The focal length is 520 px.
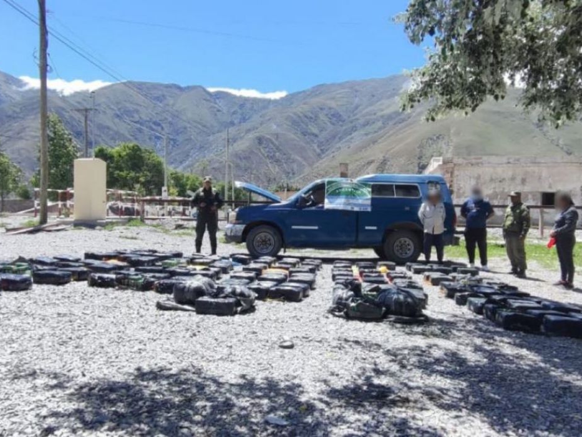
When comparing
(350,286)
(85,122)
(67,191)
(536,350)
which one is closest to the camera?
(536,350)

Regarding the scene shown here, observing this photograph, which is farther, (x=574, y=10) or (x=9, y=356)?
(x=574, y=10)

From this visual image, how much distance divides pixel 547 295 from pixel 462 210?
3.45 m

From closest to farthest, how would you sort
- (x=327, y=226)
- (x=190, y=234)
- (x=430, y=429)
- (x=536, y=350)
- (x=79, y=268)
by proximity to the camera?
(x=430, y=429) < (x=536, y=350) < (x=79, y=268) < (x=327, y=226) < (x=190, y=234)

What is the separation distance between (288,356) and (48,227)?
15768 millimetres

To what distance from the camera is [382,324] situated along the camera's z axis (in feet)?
20.6

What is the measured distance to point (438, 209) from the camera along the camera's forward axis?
11.9 m

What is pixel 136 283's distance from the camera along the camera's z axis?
315 inches

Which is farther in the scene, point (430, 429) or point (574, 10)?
point (574, 10)

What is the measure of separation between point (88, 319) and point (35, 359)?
1573 mm

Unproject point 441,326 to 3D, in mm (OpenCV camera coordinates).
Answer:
(1854, 1322, 6358)

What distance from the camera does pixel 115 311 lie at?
6498mm

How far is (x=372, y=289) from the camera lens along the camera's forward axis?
24.0 feet

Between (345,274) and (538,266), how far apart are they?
6.34 m

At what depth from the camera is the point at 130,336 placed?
5.35m

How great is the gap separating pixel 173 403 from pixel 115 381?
657mm

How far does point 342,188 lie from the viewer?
42.5ft

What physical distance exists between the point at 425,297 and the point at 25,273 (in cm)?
623

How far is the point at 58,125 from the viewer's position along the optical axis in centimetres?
5906

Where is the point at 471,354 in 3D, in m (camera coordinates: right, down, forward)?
(1.80, 1.36, 5.17)

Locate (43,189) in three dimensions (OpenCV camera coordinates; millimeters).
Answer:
(-9821, -1149, 20724)

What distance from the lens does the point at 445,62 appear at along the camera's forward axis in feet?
24.8
